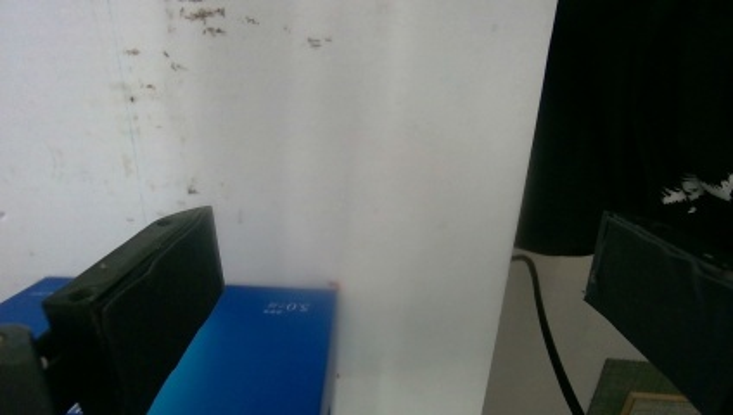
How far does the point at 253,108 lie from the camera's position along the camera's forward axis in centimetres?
27.1

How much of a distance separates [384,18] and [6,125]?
284mm

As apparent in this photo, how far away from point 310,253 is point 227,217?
0.235ft

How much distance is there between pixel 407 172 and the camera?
288 millimetres

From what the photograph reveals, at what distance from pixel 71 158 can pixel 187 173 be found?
0.09 metres

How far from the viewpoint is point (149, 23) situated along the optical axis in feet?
0.83

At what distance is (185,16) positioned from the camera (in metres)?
0.25

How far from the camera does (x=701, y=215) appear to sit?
360 mm

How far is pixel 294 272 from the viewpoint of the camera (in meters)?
0.31

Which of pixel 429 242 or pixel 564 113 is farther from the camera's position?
pixel 564 113

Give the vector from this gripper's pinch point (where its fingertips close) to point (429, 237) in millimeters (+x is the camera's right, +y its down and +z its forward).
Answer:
(41, 17, 192)

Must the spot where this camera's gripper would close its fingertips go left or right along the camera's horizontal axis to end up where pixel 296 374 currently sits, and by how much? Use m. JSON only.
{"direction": "left", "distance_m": 0.052}

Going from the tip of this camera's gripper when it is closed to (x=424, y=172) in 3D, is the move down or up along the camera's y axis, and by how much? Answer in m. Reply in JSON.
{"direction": "up", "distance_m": 0.035}

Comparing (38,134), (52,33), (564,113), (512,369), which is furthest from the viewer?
(512,369)

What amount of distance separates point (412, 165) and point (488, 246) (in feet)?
0.31

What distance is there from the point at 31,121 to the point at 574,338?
1.31m

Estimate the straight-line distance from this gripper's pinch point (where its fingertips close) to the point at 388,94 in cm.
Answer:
18.0

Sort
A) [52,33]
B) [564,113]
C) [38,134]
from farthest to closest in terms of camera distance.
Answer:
[564,113] → [38,134] → [52,33]

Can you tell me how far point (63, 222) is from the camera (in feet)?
0.97

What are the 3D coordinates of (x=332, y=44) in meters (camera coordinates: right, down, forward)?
(-0.024, -0.113, 0.258)

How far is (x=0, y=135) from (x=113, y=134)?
82 mm

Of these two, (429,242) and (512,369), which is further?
(512,369)

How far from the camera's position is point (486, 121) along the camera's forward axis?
0.28m

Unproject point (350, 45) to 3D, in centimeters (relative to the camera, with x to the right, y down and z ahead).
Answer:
(-1.2, -11.2, 25.9)

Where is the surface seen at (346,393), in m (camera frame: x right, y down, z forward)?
(-0.019, 0.177, 0.357)

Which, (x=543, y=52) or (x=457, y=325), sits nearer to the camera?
(x=543, y=52)

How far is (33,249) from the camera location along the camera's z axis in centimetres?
30.5
